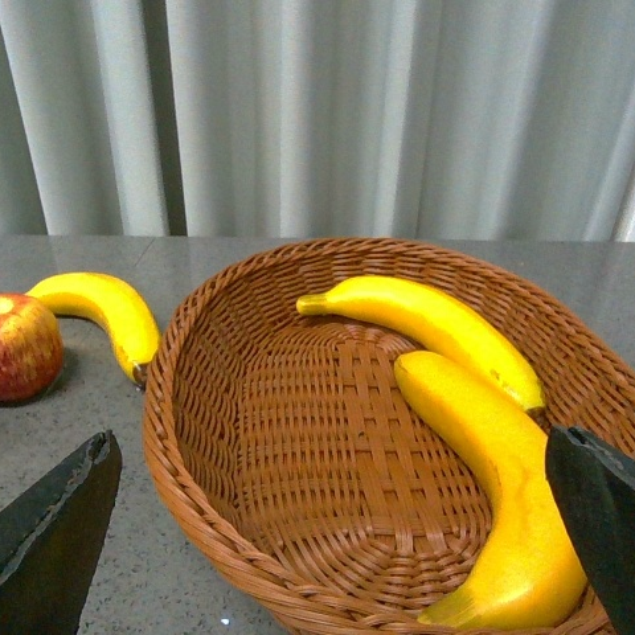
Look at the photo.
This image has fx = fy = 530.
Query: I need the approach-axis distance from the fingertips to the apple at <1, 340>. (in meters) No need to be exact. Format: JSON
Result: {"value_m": 0.20}
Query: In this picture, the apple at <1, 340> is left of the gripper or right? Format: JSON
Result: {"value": "left"}
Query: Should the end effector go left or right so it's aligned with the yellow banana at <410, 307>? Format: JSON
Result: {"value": "right"}
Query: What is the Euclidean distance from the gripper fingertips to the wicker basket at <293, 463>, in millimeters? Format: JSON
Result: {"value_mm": 205}
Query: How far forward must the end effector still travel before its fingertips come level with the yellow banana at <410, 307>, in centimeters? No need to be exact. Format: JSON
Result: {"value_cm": 27}
